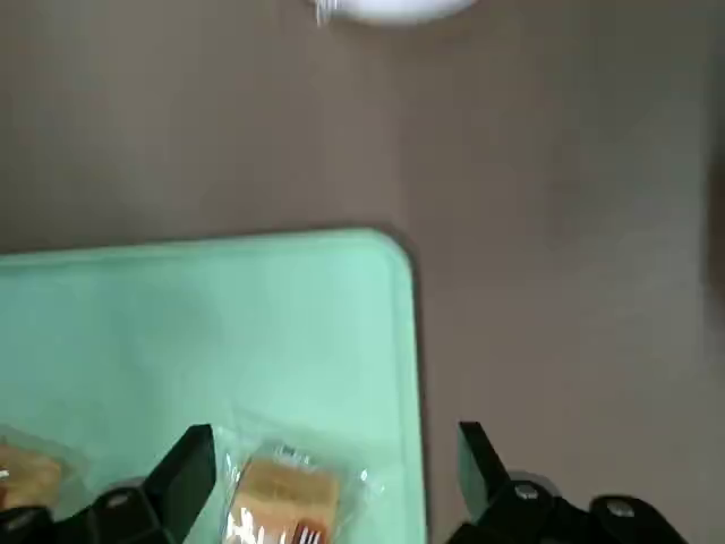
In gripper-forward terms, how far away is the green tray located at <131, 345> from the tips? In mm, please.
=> 158
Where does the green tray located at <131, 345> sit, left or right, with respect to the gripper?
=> left
